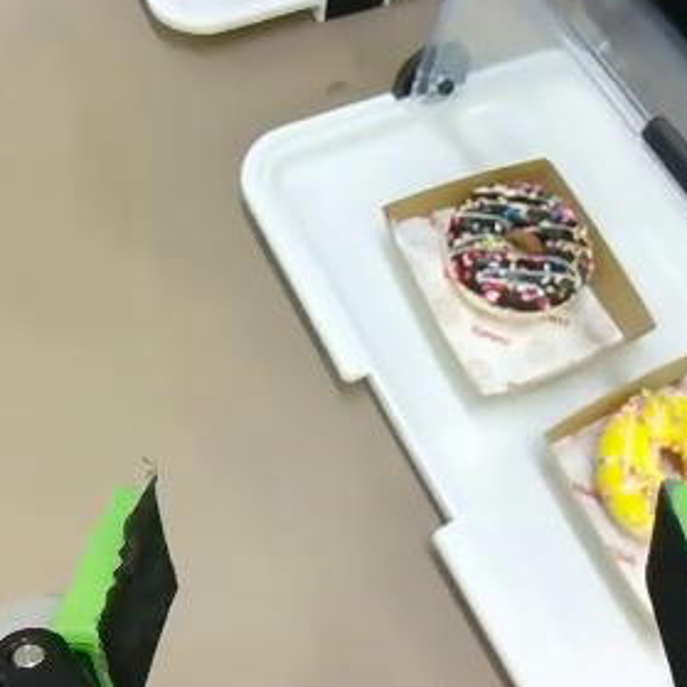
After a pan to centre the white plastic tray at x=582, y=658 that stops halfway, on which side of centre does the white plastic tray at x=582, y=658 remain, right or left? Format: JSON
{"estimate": "right"}
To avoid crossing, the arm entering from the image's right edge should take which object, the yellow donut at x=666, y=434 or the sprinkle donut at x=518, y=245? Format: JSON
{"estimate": "the yellow donut"}
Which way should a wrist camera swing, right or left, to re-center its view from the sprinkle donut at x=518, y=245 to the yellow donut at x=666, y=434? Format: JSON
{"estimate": "right"}
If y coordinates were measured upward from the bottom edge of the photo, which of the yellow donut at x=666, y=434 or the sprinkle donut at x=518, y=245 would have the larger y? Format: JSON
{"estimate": "the sprinkle donut"}
